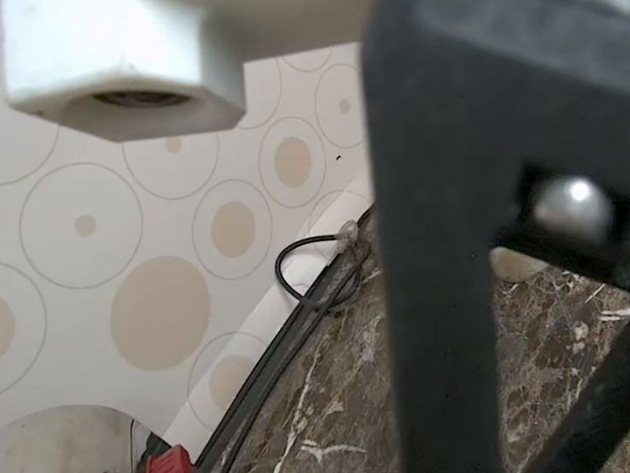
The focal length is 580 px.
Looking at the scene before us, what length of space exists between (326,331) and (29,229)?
0.275 metres

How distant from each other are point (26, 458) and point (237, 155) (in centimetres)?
37.8

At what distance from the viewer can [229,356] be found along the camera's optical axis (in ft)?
2.224

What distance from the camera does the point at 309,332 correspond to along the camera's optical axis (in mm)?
627

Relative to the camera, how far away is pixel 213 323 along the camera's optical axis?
0.668m

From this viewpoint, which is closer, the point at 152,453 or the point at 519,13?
the point at 519,13

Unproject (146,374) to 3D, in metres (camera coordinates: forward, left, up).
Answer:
(0.618, 0.155, -0.123)

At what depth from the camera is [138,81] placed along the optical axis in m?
0.097

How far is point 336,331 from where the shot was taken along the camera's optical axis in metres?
0.605

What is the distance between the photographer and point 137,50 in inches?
3.72

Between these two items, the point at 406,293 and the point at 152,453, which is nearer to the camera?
the point at 406,293

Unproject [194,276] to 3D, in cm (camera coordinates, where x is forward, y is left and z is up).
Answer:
(65.0, 11.8, -3.7)

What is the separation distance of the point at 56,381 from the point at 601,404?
1.747ft

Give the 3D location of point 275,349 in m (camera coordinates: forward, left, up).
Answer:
(0.689, 0.037, -0.118)

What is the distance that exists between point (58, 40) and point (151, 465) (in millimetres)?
324

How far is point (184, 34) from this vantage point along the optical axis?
0.098 m

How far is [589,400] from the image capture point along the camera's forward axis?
113mm

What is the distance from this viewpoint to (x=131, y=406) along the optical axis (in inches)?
23.96

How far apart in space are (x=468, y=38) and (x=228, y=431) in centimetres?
59.8

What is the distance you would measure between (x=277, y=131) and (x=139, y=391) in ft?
0.984
